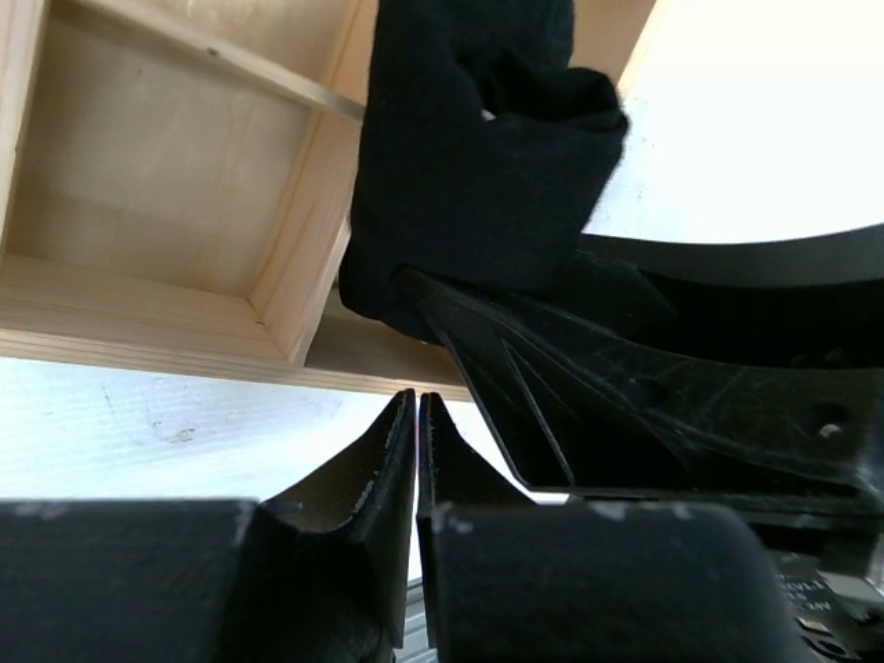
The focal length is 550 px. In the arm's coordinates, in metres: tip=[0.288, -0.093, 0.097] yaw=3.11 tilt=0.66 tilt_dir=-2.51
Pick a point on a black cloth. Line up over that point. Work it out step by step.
Black cloth: at (474, 199)
Where the gripper would land: (316, 291)
Gap right in the picture ≈ 0.015 m
Gap up in the picture ≈ 0.054 m
Picture right, in the arm's axes = (cos(yaw), sin(yaw)) = (cos(3.11), sin(3.11)) = (-1.000, 0.032)
Picture up, in the arm's axes = (-sin(yaw), cos(yaw)) = (-0.032, -1.000)
Move = gap right × picture right + gap up × picture up = 0.015 × (-1.000, 0.032) + 0.054 × (-0.032, -1.000) = (-0.017, -0.054) m
New position = tip + move = (0.288, -0.093) + (-0.017, -0.054) = (0.271, -0.147) m
Length of the move = √((-0.017)² + (-0.054)²) = 0.057 m
Already lined up (within 0.02 m)? 0.057 ≥ 0.02, so no
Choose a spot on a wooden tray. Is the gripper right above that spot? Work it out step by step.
Wooden tray: at (180, 134)
Where the gripper would land: (316, 291)
Gap right in the picture ≈ -0.038 m
Gap up in the picture ≈ 0.063 m
Picture right, in the arm's axes = (cos(yaw), sin(yaw)) = (cos(3.11), sin(3.11)) = (-1.000, 0.032)
Picture up, in the arm's axes = (-sin(yaw), cos(yaw)) = (-0.032, -1.000)
Move = gap right × picture right + gap up × picture up = -0.038 × (-1.000, 0.032) + 0.063 × (-0.032, -1.000) = (0.036, -0.064) m
New position = tip + move = (0.288, -0.093) + (0.036, -0.064) = (0.324, -0.157) m
Length of the move = √(0.036² + (-0.064)²) = 0.073 m
Lined up (within 0.02 m)? 0.073 ≥ 0.02, so no
